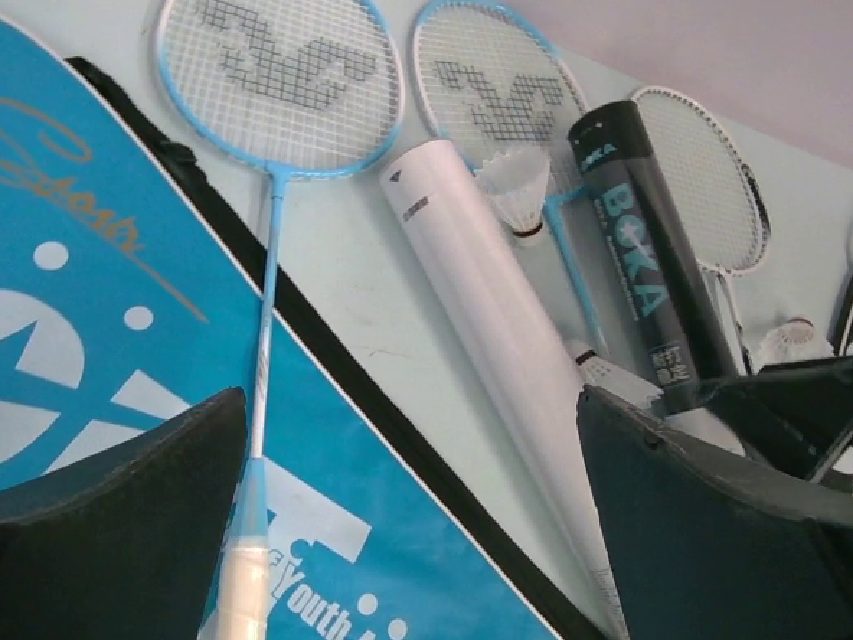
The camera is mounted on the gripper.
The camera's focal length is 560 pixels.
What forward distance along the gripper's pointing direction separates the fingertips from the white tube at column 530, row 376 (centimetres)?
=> approximately 14.4 centimeters
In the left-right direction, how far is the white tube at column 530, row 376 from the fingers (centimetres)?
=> right by 8.0 centimeters
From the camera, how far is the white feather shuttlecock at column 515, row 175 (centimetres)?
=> approximately 44.9 centimeters
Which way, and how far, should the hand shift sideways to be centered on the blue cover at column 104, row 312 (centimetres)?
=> left by 18.5 centimeters
